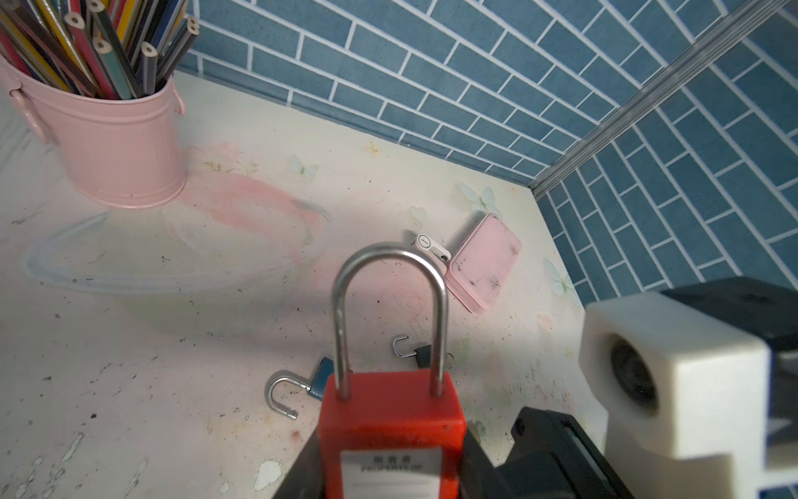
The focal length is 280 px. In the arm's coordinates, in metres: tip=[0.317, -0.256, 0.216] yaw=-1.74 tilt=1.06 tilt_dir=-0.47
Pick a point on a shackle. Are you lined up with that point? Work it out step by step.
Shackle: at (389, 302)
Where the gripper would land if lowered straight down: (385, 435)
Gap right in the picture ≈ 0.113 m
Gap up in the picture ≈ 0.151 m
Picture right, in the arm's axes = (cos(yaw), sin(yaw)) = (cos(-1.74), sin(-1.74)) = (-0.168, -0.986)
Picture up, in the arm's axes = (-sin(yaw), cos(yaw)) = (0.986, -0.168)
Move = gap right * picture right + gap up * picture up = 0.113 * (-0.168, -0.986) + 0.151 * (0.986, -0.168) = (0.130, -0.137) m
Goal = tip + move = (0.317, -0.256) + (0.130, -0.137) = (0.447, -0.393) m
Length of the move = sqrt(0.130^2 + (-0.137)^2) = 0.189 m
Lined up (within 0.02 m)? 0.189 >= 0.02, so no
